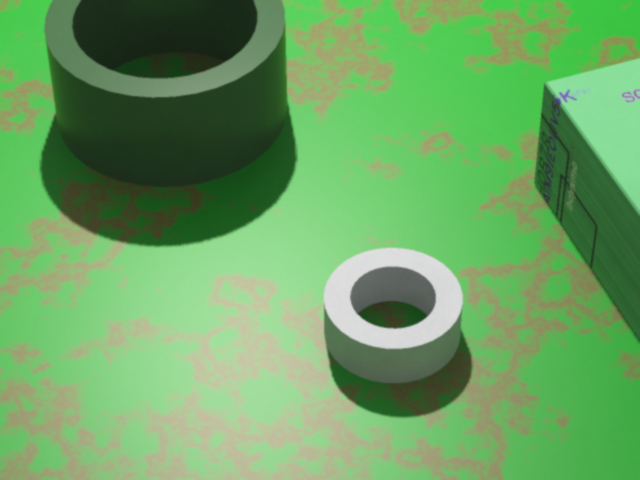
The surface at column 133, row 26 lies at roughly 808mm from the camera.
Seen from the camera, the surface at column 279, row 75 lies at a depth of 764mm.
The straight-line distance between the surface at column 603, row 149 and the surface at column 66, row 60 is 216mm.
